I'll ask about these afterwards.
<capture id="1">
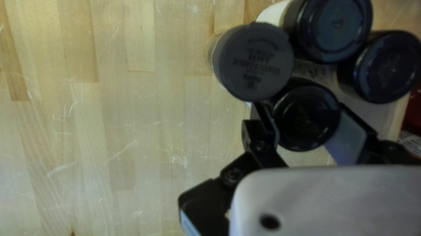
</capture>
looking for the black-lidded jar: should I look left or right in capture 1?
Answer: right
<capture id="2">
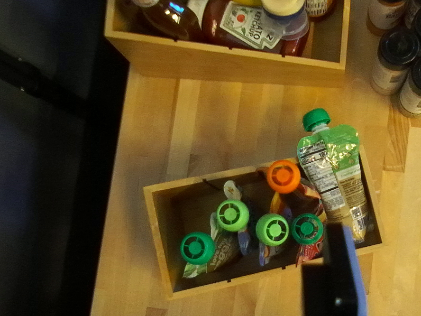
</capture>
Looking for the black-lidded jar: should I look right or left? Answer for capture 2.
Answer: right
